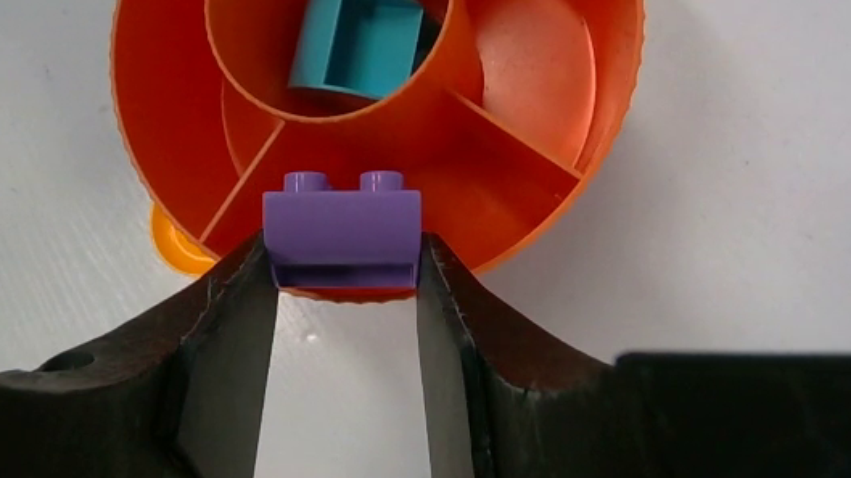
Prompt: In the real world, how wide is the purple block located at (346, 239), in cm?
Response: The width across the purple block located at (346, 239) works out to 3.1cm.

